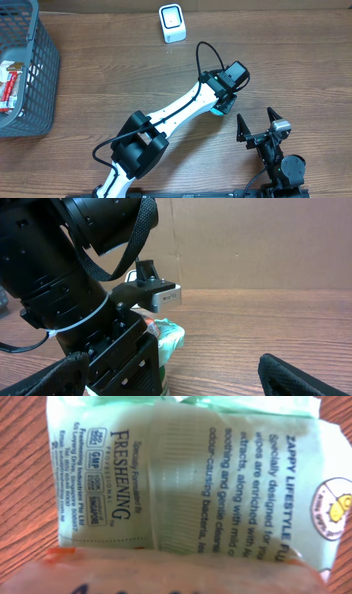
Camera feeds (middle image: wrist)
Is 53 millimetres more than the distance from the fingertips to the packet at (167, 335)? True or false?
false
